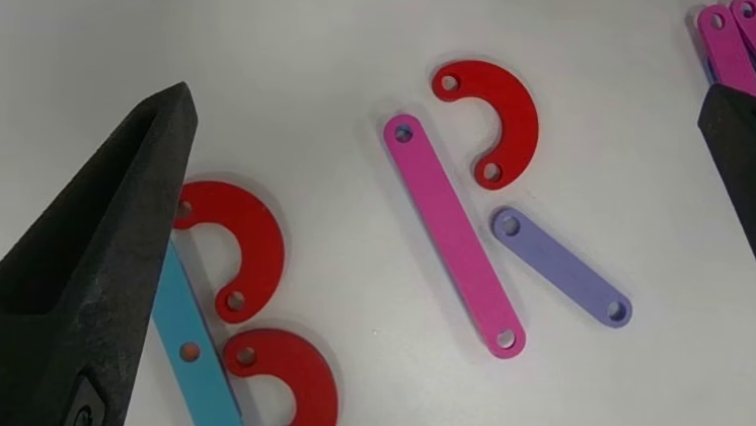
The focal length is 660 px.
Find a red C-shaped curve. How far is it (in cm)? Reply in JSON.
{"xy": [469, 79], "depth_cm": 34.2}
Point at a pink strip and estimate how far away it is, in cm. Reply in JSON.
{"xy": [451, 231], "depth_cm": 32.3}
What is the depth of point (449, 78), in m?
0.345
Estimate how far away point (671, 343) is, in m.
0.344
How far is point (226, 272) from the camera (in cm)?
31.9
